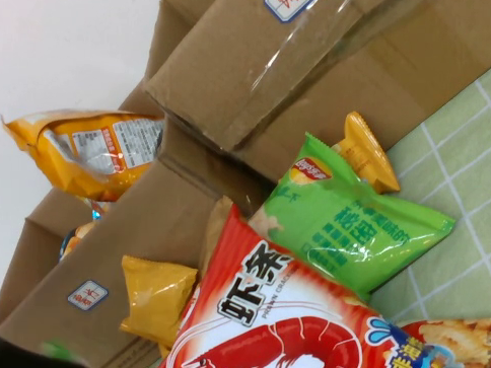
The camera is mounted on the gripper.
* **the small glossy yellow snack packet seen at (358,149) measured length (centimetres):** 6.3
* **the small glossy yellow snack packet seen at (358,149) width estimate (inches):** 1.1
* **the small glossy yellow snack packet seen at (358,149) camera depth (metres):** 0.476
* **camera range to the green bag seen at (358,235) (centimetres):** 41.3
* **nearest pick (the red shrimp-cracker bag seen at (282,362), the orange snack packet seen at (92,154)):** red shrimp-cracker bag
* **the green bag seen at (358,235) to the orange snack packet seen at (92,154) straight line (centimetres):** 24.9
